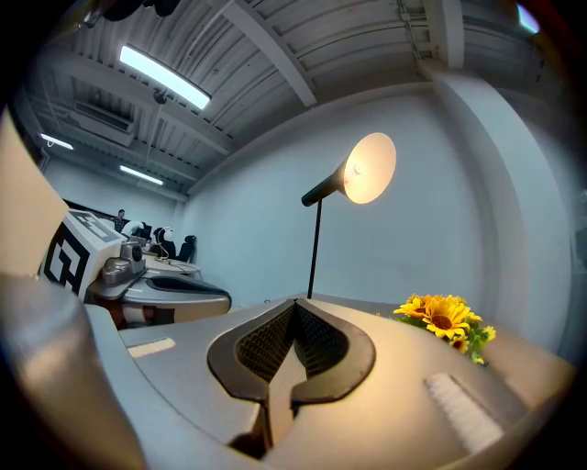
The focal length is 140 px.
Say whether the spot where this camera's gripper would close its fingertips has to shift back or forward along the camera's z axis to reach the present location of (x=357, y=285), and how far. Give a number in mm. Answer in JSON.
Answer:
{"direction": "forward", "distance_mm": 712}

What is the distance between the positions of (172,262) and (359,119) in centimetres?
252.0

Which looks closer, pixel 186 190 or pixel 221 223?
pixel 221 223

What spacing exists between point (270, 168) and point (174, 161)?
3536mm

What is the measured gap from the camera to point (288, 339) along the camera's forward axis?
0.086m

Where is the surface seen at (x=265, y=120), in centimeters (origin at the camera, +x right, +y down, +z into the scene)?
(-49.6, -191.9, 198.8)

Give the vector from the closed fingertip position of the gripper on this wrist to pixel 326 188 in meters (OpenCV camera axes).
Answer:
(0.098, -0.177, 0.275)

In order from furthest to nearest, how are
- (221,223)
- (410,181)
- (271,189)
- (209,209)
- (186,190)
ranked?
(186,190) → (209,209) → (221,223) → (271,189) → (410,181)

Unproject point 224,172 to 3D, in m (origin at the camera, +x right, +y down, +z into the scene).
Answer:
(-1.411, -1.208, 2.494)

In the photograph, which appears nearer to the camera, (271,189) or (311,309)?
(311,309)

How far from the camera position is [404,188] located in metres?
0.786

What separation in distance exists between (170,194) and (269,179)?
4.676 m

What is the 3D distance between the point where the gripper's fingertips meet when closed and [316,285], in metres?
0.939

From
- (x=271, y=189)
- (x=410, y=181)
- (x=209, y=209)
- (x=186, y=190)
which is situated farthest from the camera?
(x=186, y=190)

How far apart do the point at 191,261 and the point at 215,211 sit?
48.91 inches

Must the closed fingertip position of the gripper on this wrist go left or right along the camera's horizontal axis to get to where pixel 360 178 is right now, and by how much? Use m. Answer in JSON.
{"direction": "right", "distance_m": 0.147}

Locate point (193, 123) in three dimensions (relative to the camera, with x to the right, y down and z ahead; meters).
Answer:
(-1.793, -1.942, 1.769)

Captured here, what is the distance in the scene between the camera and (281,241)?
1.269 m

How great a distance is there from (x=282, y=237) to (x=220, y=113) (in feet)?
8.441

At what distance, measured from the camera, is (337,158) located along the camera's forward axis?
1.149 meters

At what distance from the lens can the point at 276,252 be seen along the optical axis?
49.96 inches

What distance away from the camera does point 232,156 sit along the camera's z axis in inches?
93.38

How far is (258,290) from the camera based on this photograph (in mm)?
1291

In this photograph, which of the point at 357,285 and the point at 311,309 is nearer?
the point at 311,309

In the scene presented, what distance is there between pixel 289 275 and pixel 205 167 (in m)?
3.978

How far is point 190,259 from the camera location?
246.1 centimetres

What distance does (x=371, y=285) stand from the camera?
774 millimetres
